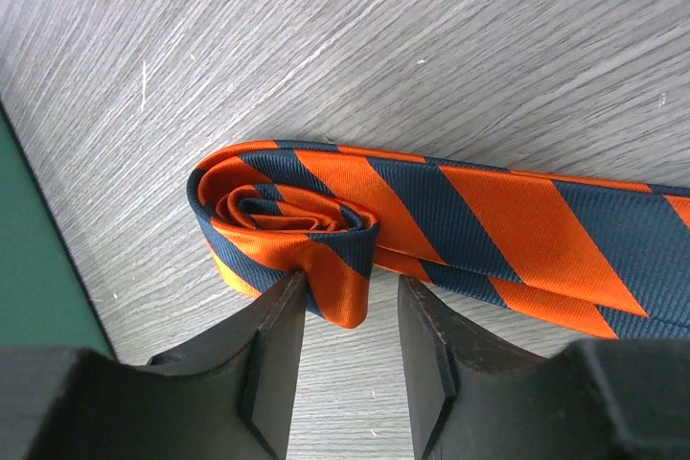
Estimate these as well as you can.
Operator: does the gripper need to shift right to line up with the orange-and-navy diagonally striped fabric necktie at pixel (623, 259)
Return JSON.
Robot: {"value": true}
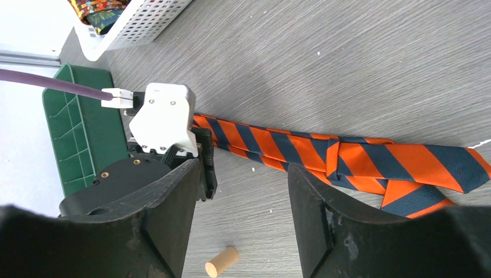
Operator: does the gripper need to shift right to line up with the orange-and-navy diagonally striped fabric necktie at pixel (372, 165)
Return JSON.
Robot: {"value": true}
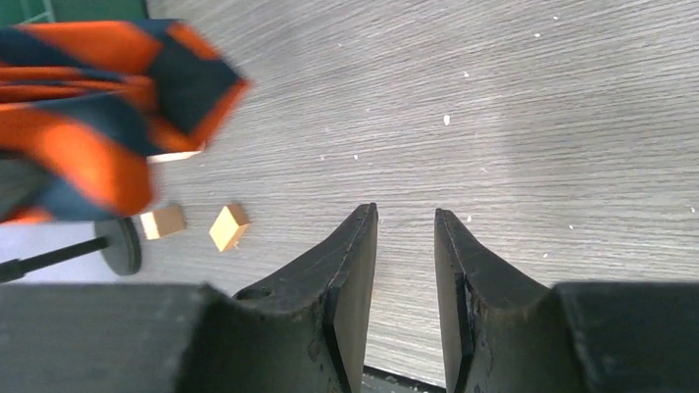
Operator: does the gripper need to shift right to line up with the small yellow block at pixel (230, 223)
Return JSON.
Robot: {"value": false}
